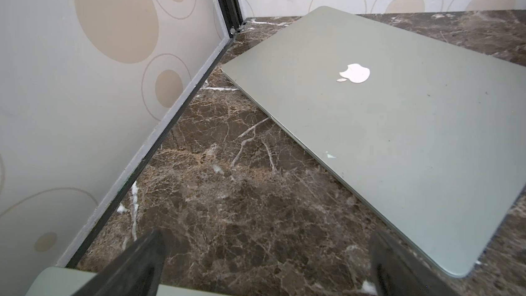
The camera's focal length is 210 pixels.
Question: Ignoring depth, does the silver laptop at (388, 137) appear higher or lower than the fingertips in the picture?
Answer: The silver laptop at (388, 137) is higher in the picture.

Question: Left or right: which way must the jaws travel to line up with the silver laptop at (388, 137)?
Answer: That's right.

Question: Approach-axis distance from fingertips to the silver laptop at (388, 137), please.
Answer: About 0.096 metres.

